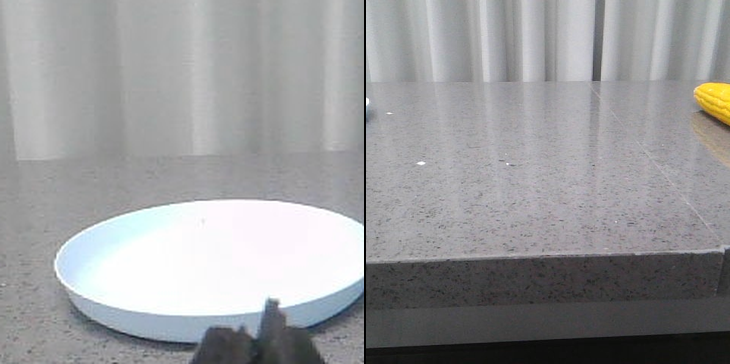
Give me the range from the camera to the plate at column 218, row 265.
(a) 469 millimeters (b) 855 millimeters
a
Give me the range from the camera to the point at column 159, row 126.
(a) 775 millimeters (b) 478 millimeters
a
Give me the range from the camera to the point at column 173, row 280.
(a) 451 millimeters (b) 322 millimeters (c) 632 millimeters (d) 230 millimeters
a
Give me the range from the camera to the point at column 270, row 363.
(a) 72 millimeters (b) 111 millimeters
b
